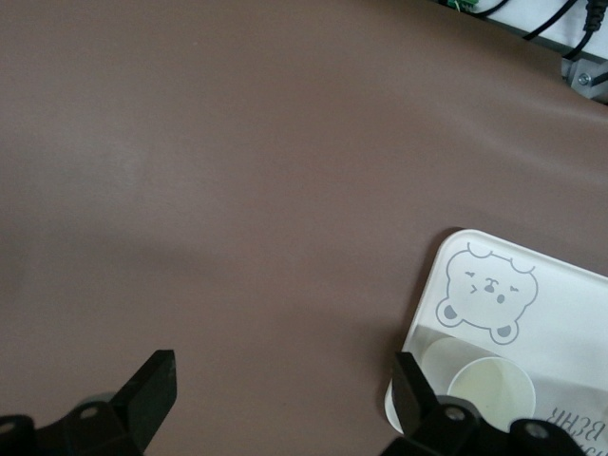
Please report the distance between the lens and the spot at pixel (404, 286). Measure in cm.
38.0
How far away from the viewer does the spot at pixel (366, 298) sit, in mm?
378
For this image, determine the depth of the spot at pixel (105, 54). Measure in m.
0.356
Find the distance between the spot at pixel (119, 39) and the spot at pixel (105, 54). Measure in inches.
0.8
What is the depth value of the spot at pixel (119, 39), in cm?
35.6
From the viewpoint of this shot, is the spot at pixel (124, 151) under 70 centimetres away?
Yes.
